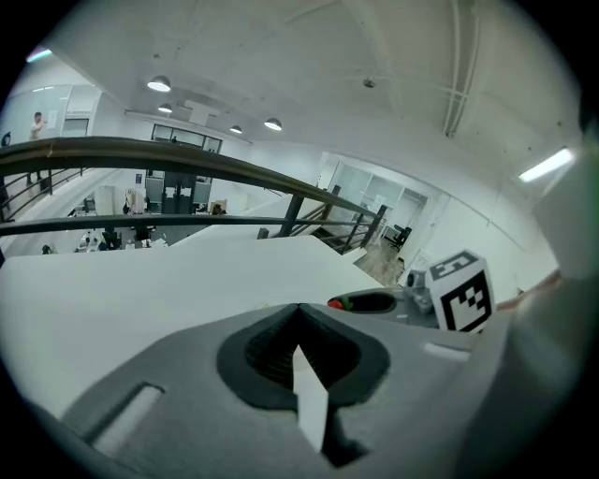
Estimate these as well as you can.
- pixel (278, 206)/pixel (220, 198) closer to camera: Pixel (278, 206).
- pixel (179, 318) camera distance: 0.2 metres.
- pixel (315, 171) camera depth: 4.6 metres.
- pixel (302, 152) distance from viewpoint: 4.7 metres.
- camera range to pixel (317, 136): 3.8 metres.
- depth of pixel (207, 313): 0.2 metres.
- true distance pixel (315, 171) to pixel (207, 313): 5.0 metres.
